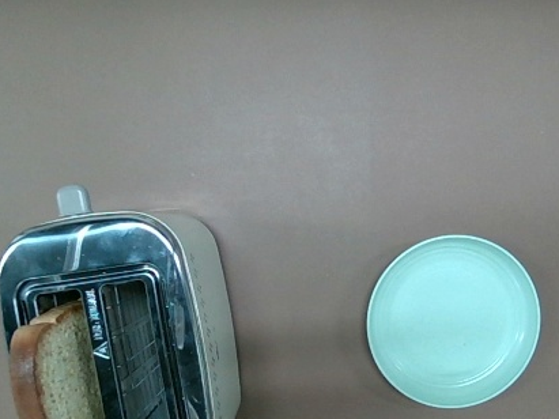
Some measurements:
Would swinging the camera right bring the pale mint-green plate at (454, 313) closer to the middle of the image? Answer in JSON.
Answer: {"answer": "yes"}
Is there more horizontal room between the pale mint-green plate at (454, 313) and the right edge of the photo than between it and the left edge? Answer in JSON.
Answer: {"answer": "no"}
With 12 o'clock as straight ahead, which is closer to the direction of the toaster for a viewer at the camera looking where it looks: 3 o'clock or 9 o'clock? Answer in JSON.
Answer: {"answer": "9 o'clock"}
